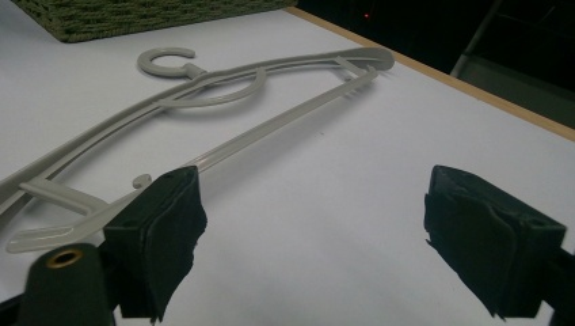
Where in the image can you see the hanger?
(224, 128)

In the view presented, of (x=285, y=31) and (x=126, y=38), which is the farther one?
(x=285, y=31)

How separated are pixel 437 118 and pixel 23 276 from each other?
0.342 meters

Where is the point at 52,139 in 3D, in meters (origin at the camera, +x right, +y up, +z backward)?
(-0.159, 0.016, -0.198)

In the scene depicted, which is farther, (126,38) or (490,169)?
(126,38)

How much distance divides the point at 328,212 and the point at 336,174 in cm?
3.8

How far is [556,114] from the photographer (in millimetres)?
1309

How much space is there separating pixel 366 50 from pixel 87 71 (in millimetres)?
304

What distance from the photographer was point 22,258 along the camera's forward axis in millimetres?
131

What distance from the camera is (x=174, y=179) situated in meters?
0.083

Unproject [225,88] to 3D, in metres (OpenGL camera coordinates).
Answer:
(-0.059, 0.070, -0.282)

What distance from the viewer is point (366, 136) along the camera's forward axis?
265mm

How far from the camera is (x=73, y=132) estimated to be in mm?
206

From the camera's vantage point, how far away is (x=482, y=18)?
132.1 cm

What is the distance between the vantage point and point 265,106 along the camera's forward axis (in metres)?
0.272

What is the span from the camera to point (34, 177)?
166 millimetres

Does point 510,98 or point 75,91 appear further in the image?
point 510,98

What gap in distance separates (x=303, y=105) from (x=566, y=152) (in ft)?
0.922
